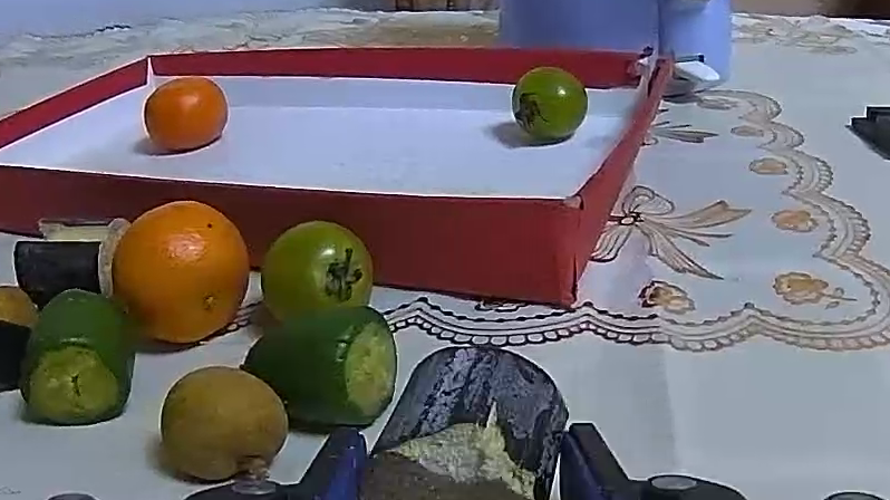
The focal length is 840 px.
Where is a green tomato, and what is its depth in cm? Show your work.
Location: (549, 99)
Opposite edges: (549, 66), (549, 142)
Size in pixels = 142 − 66 = 76 px
Actual size ≈ 3.6 cm
Depth = focal length × actual size / size in pixels = 840 × 3.6 / 76 = 39.8 cm
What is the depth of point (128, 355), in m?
0.217
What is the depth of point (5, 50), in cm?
80.5
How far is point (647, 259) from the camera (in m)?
0.285
